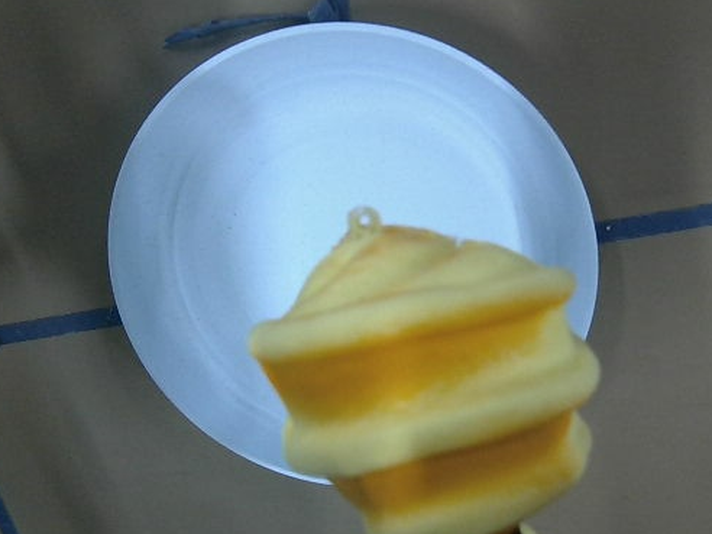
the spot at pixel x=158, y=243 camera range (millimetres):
294
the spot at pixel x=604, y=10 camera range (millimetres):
249
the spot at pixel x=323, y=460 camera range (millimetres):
106
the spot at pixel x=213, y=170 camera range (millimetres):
287
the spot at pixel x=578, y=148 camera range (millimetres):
268
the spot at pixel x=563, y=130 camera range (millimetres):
266
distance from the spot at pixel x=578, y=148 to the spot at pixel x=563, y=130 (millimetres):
9
